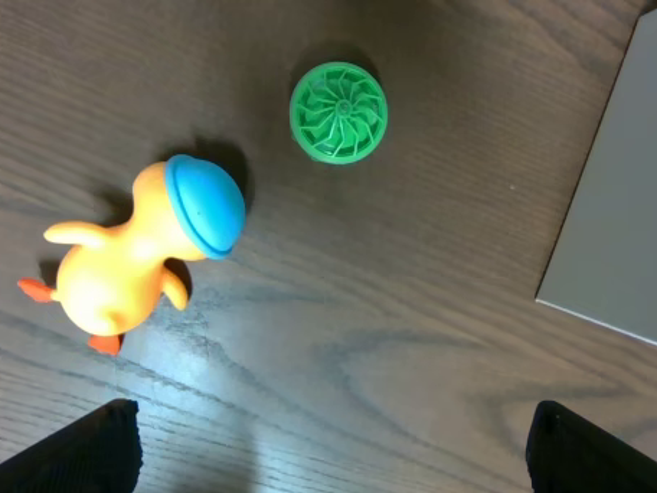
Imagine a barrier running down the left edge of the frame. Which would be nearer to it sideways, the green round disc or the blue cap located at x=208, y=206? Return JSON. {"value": "the blue cap"}
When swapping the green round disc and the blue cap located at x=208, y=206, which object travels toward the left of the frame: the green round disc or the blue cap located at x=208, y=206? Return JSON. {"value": "the green round disc"}
